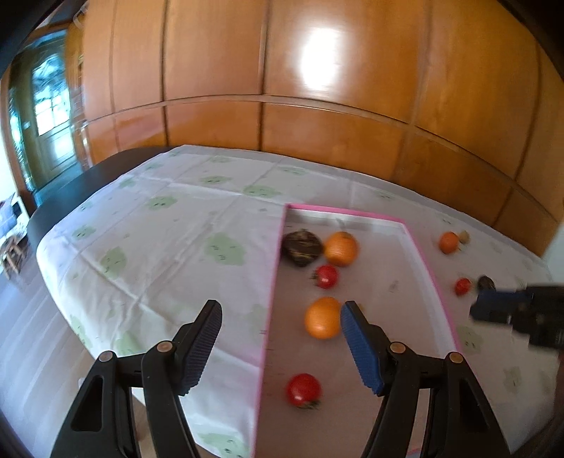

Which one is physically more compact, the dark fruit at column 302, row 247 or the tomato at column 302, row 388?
tomato
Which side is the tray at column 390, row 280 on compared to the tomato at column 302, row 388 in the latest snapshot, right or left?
right
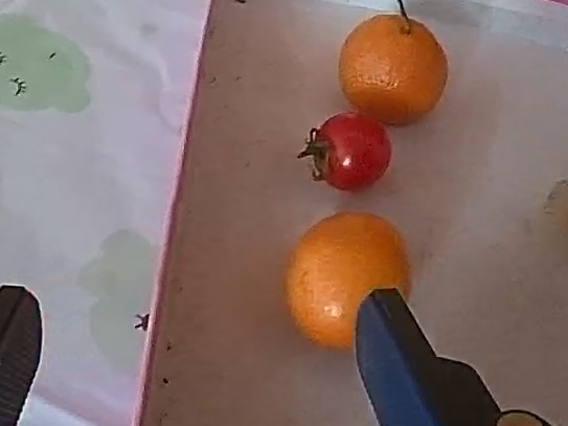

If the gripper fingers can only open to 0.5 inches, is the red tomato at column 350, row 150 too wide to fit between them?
yes
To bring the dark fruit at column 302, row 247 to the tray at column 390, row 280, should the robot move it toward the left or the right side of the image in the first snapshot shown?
right
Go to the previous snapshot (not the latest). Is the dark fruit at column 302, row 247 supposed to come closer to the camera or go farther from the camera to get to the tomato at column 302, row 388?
closer
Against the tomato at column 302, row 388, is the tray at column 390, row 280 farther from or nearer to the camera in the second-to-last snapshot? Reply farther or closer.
farther
